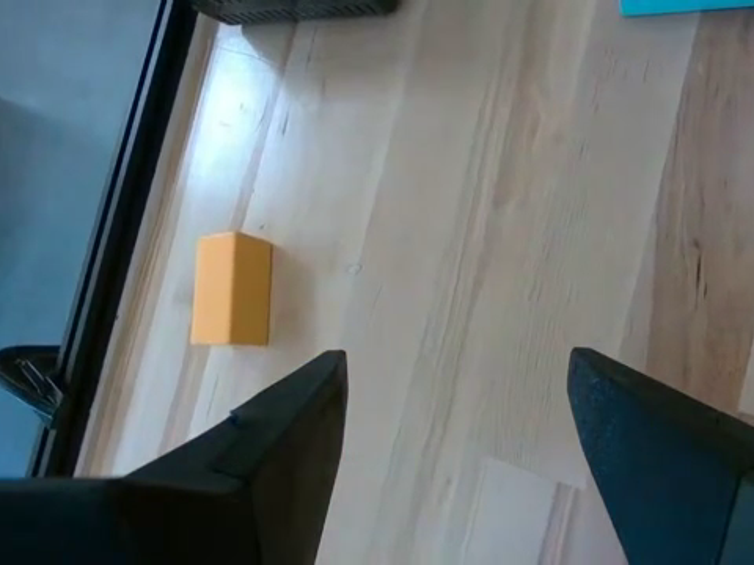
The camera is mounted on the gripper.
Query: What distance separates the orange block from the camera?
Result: 27 centimetres
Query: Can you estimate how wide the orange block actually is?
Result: 4 centimetres
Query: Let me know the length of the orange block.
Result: 6 centimetres
